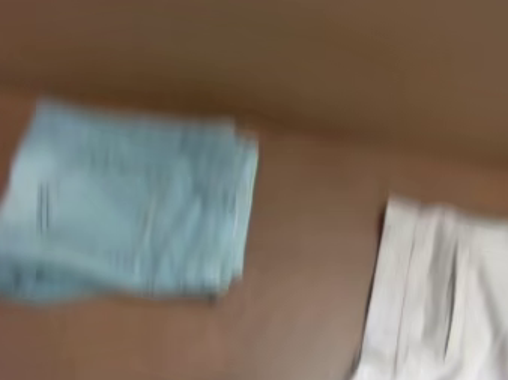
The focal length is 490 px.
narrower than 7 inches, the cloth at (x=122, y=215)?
nope

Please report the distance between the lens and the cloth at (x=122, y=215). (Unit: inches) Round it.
22 inches

